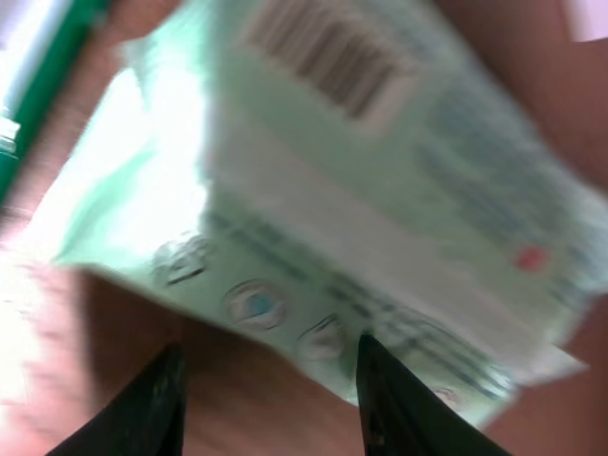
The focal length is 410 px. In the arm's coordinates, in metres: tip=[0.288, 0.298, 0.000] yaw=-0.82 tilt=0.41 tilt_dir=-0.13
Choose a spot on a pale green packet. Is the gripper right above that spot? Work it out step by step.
Pale green packet: at (383, 158)
Where the gripper would land: (248, 355)
Gap right in the picture ≈ 0.033 m
Gap up in the picture ≈ 0.050 m
Picture right, in the arm's axes = (cos(yaw), sin(yaw)) = (cos(-0.82), sin(-0.82)) = (0.682, -0.731)
Picture up, in the arm's axes = (-sin(yaw), cos(yaw)) = (0.731, 0.682)
Move = gap right × picture right + gap up × picture up = 0.033 × (0.682, -0.731) + 0.050 × (0.731, 0.682) = (0.059, 0.010) m
Goal = tip + move = (0.288, 0.298) + (0.059, 0.010) = (0.347, 0.308) m
Length of the move = √(0.059² + 0.010²) = 0.060 m
Lined up (within 0.02 m)? 0.060 ≥ 0.02, so no
